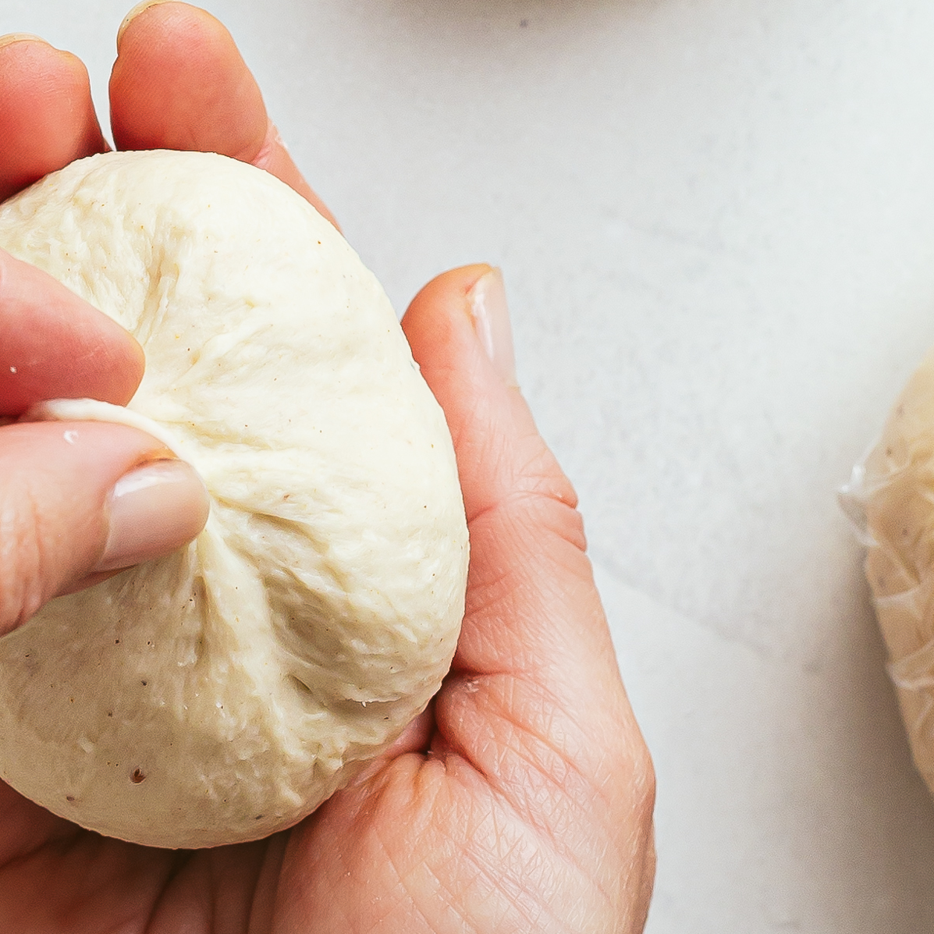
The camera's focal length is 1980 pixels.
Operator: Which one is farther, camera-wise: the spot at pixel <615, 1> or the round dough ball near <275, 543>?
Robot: the spot at pixel <615, 1>
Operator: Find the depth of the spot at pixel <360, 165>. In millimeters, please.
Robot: 344 millimeters
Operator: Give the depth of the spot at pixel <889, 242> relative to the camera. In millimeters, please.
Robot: 344 millimeters
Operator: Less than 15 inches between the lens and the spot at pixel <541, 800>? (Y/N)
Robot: Y
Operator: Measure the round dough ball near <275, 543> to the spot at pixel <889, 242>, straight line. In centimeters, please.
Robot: 15.8 centimeters
